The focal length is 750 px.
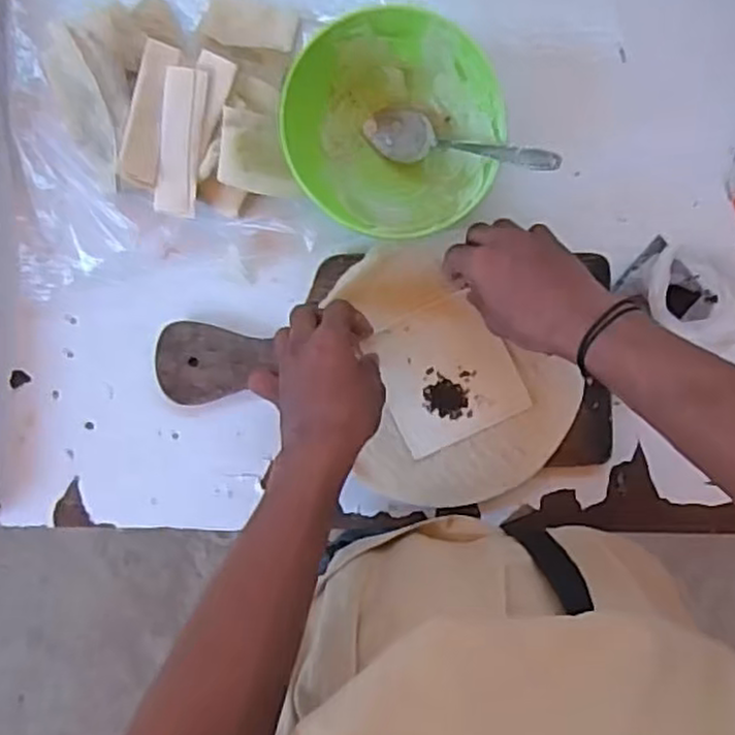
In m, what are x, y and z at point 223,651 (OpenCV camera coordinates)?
(-0.069, 0.141, 0.368)

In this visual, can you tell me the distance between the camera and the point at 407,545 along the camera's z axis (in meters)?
0.495

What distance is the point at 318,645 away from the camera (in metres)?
0.447

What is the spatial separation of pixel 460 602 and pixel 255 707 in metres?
0.120

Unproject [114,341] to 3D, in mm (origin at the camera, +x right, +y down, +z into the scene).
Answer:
(-192, -17, 616)

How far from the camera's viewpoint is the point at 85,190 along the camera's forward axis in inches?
24.16

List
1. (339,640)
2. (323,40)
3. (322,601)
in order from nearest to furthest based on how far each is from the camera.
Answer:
(339,640), (322,601), (323,40)

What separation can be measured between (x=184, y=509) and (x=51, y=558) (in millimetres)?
887

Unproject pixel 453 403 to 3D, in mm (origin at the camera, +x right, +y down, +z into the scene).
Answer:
(69, 29, 575)

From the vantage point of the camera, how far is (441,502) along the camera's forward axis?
1.898 ft

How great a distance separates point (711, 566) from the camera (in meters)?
1.217

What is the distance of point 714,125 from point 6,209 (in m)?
0.551

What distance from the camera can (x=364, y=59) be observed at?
21.88 inches

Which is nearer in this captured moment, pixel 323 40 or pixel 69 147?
pixel 323 40

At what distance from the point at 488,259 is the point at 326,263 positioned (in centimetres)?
15.1

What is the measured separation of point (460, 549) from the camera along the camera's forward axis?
469 millimetres

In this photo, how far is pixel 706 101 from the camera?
0.575 meters

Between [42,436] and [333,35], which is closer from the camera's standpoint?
[333,35]

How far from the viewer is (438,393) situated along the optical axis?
57.6 centimetres

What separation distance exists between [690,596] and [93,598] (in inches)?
41.92

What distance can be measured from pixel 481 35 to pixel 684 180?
19.3 cm

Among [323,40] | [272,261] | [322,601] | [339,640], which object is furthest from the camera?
[272,261]

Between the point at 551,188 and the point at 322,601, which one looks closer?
the point at 322,601
